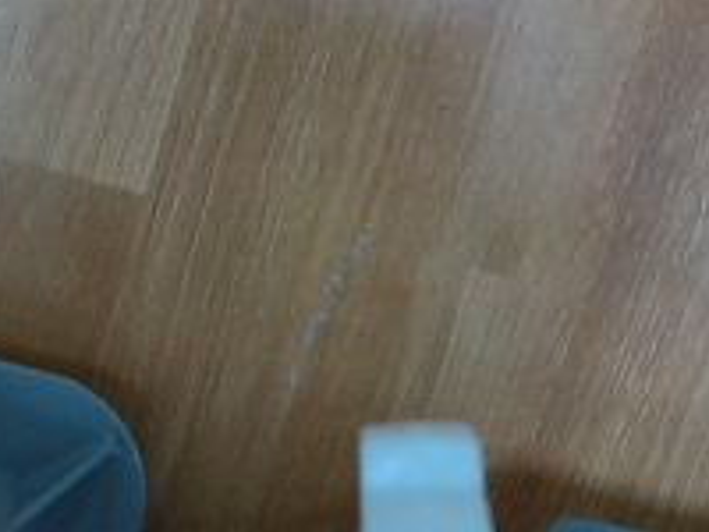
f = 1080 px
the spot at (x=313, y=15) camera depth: 20 cm
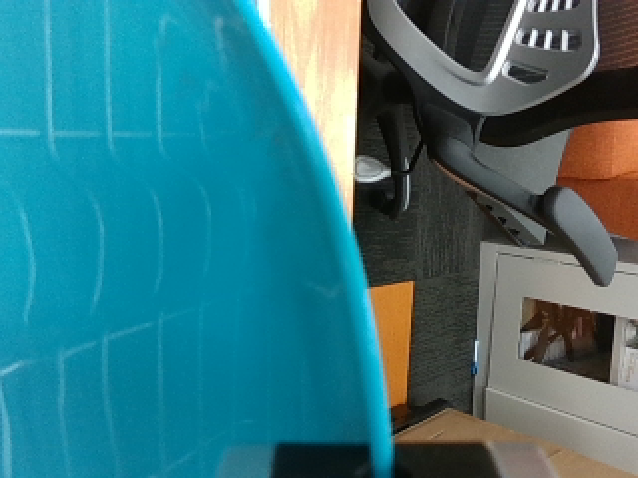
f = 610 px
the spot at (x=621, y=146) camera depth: 152 cm
